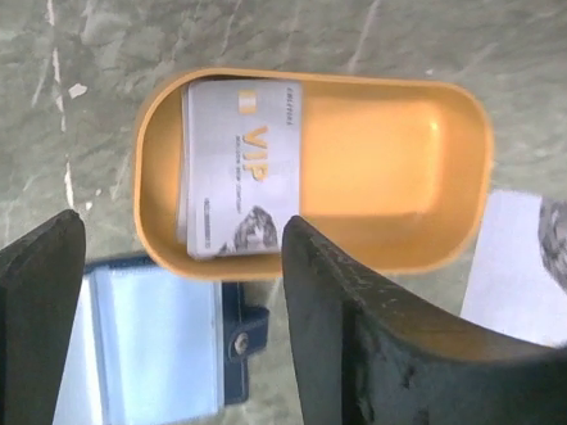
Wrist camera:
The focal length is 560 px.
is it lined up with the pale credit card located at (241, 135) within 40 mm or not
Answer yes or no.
No
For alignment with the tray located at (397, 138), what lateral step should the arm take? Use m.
Right by 0.117 m
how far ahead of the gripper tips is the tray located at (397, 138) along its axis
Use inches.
Around 5.3 in
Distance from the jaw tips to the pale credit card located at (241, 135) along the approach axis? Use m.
Around 0.098 m
